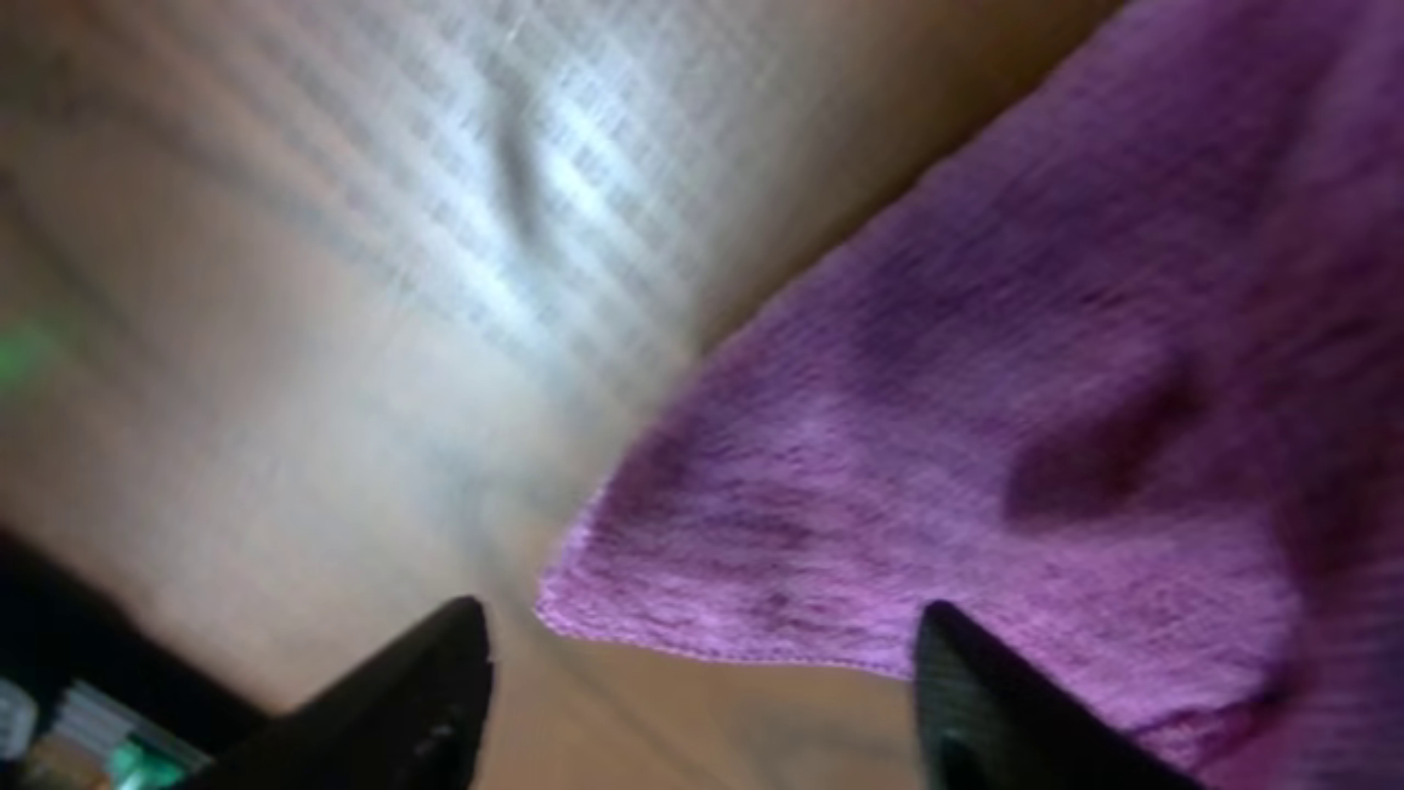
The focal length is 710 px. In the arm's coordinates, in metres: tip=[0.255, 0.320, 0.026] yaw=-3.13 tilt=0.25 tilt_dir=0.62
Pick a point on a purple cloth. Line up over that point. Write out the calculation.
Purple cloth: pixel (1045, 420)
Where the gripper would land: (724, 536)
Gap right in the picture ≈ 0.042 m
Gap up in the picture ≈ 0.027 m
Picture right, in the arm's axes = (cos(yaw), sin(yaw)) = (cos(-3.13), sin(-3.13)) = (-1.000, -0.012)
Picture up, in the arm's axes = (-sin(yaw), cos(yaw)) = (0.012, -1.000)
Move = gap right × picture right + gap up × picture up = 0.042 × (-1.000, -0.012) + 0.027 × (0.012, -1.000) = (-0.042, -0.028) m
New position = tip + move = (0.255, 0.320) + (-0.042, -0.028) = (0.213, 0.292) m
Distance to move = √((-0.042)² + (-0.028)²) = 0.050 m
Lined up before the move (within 0.02 m)? 0.050 ≥ 0.02, so no
